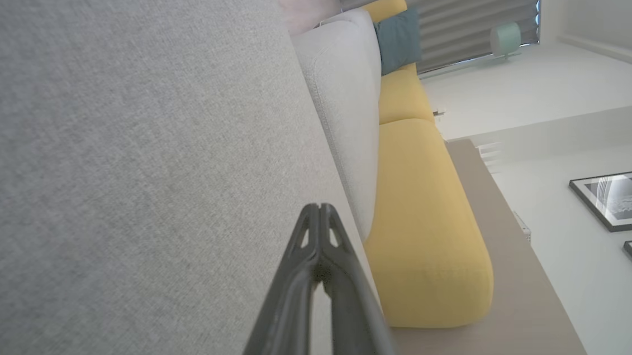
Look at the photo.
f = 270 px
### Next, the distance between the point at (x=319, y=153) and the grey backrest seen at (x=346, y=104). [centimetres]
Around 37.5 cm.

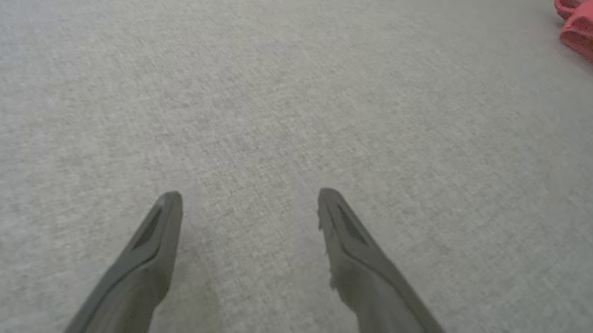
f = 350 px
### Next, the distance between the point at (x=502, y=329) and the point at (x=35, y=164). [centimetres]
Around 17.4 cm.

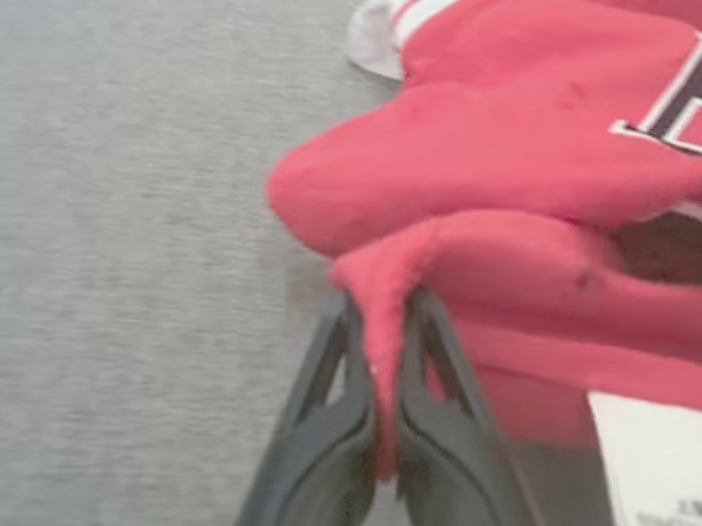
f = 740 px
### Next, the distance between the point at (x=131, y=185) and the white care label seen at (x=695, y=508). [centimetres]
Around 15.8 cm.

